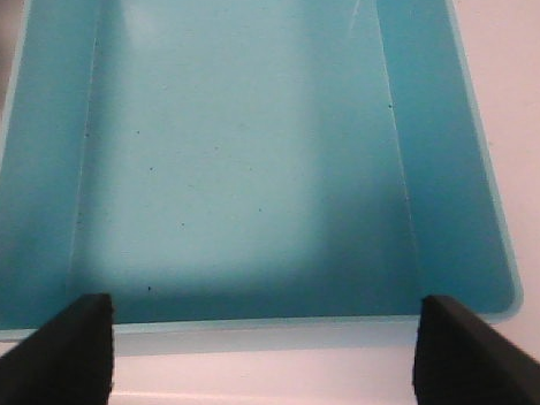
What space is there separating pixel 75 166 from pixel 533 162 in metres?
0.313

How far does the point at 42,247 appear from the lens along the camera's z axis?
12.11 inches

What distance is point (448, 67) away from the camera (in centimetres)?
31.3

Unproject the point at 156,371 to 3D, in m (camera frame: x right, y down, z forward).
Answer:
(-0.066, 0.098, 0.330)

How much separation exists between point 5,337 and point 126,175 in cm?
15.7

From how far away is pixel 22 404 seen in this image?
0.249ft

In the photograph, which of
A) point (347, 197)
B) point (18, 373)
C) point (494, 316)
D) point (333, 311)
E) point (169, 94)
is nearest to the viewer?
point (18, 373)

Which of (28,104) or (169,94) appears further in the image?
(169,94)

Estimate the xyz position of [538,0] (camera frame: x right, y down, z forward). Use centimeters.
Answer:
(21.8, -16.4, 46.6)

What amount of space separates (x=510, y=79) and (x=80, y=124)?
31.5 cm

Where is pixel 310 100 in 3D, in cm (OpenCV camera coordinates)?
(2.9, -7.3, 40.5)

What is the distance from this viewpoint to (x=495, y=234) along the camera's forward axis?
0.265m

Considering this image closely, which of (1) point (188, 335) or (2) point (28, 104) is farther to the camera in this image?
(2) point (28, 104)

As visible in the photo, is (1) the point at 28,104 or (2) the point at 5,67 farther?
(2) the point at 5,67

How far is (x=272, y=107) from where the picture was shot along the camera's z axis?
401 millimetres

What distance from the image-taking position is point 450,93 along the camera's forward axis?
0.312 m

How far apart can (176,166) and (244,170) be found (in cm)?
4.5

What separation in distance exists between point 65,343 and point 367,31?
0.392 meters

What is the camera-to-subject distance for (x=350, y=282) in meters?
0.349

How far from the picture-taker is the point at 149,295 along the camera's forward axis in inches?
13.39

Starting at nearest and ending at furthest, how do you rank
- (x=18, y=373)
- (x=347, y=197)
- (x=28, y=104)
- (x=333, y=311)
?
(x=18, y=373), (x=28, y=104), (x=333, y=311), (x=347, y=197)

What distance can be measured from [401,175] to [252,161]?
0.100m

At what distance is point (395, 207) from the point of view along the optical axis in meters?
0.370
